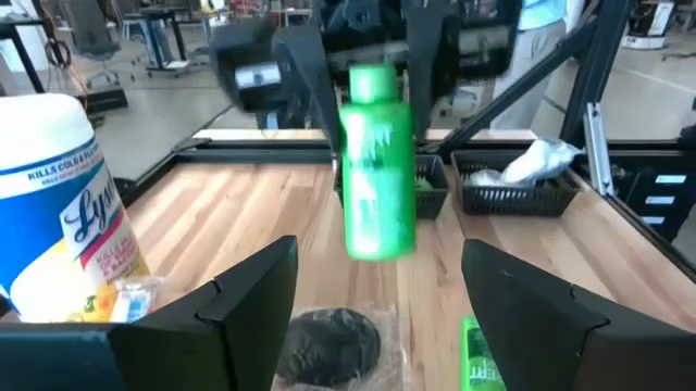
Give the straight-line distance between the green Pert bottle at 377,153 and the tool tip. 6.8 cm.
